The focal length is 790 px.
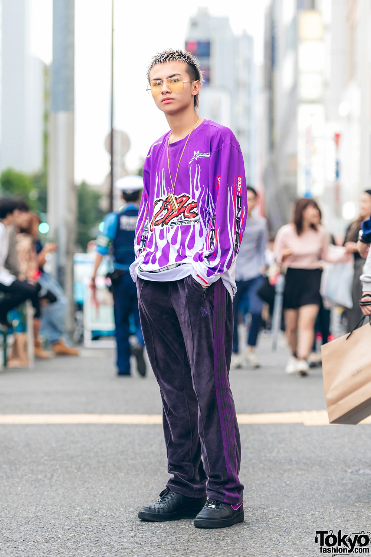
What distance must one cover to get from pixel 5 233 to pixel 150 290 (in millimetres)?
5238

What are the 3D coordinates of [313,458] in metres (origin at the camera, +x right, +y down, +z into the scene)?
(0.70, 0.99, 4.32)

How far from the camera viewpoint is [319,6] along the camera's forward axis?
126 feet

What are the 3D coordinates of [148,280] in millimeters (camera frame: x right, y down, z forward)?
(-147, 7, 3090)

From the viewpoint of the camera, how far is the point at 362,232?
147 inches

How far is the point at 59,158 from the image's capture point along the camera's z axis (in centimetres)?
1135

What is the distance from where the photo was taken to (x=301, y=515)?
3232 mm

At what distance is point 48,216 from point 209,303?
29.6 feet

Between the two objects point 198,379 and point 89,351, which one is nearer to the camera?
point 198,379

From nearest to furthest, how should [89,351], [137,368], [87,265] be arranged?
[137,368] → [89,351] → [87,265]

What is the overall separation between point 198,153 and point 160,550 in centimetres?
147

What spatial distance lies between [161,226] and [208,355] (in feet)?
1.76

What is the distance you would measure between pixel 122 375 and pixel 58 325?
256 cm

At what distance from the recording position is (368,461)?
4199 mm

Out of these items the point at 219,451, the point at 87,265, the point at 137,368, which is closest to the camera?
the point at 219,451

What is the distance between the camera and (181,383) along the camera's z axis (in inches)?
126

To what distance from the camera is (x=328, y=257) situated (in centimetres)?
809

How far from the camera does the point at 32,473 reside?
403cm

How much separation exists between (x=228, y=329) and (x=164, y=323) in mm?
260

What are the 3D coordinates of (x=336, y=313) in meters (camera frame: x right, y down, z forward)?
(4.19, 0.98, 21.83)

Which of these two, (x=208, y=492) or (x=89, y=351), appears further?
(x=89, y=351)

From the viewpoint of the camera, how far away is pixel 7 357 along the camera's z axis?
30.2 ft
